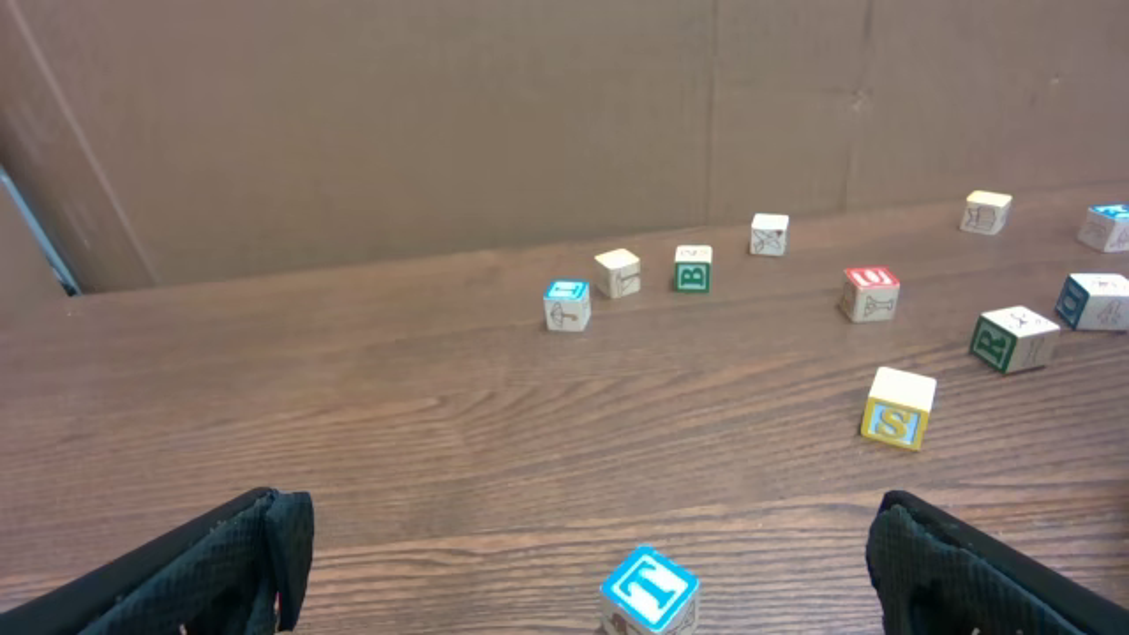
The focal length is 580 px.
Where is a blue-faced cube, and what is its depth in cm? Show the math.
Pixel: (648, 590)
Edge pixels: (602, 590), (697, 590)
Apparent size = 697 - 602 = 95 px
Physical size ~ 3.8 cm
Distance from the camera = focal length * physical size / apparent size = 580 * 3.8 / 95 = 23.2 cm
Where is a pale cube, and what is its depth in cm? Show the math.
Pixel: (868, 302)
Edge pixels: (869, 267), (869, 321)
Apparent size = 321 - 267 = 54 px
Physical size ~ 4.1 cm
Distance from the camera = focal length * physical size / apparent size = 580 * 4.1 / 54 = 44.0 cm
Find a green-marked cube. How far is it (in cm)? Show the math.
Pixel: (692, 254)
Edge pixels: (693, 246), (693, 291)
Apparent size = 291 - 246 = 45 px
Physical size ~ 4.0 cm
Distance from the camera = focal length * physical size / apparent size = 580 * 4.0 / 45 = 51.6 cm
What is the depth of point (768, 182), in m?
0.61
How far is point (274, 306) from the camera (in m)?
0.56
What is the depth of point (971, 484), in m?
0.29
